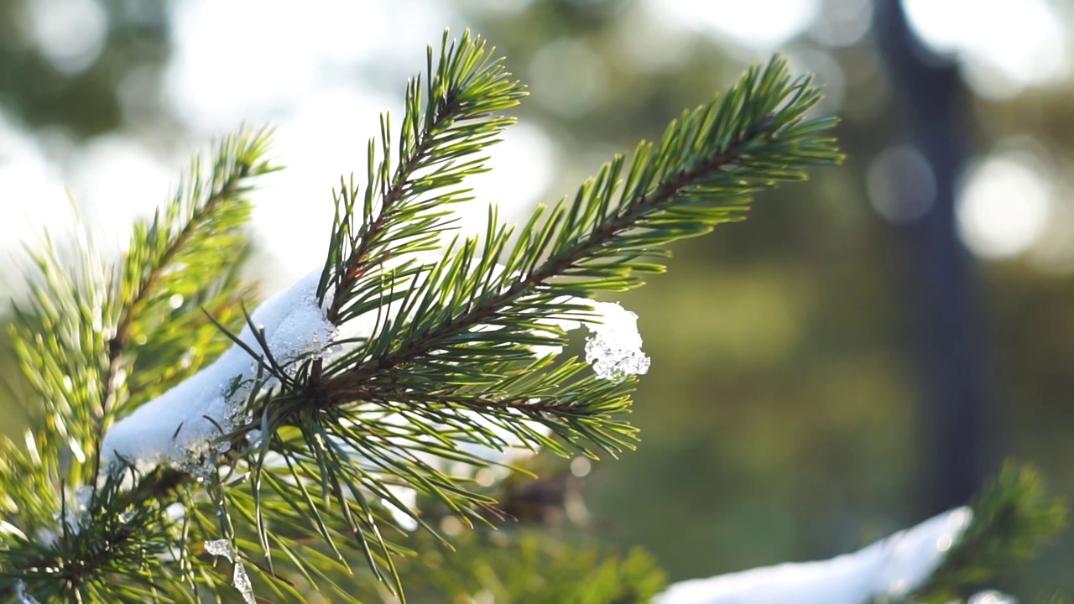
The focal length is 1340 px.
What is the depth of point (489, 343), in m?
0.369
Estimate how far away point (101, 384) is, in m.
0.465
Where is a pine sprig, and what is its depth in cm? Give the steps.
Pixel: (494, 308)
Edges: (258, 501), (782, 62)
Size in the image = sqrt((782 - 258)**2 + (501 - 62)**2) = 684 px
True size ~ 19.0 cm
Depth = focal length * true size / size in the image = 1340 * 19.0 / 684 = 37.2 cm
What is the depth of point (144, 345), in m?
0.487
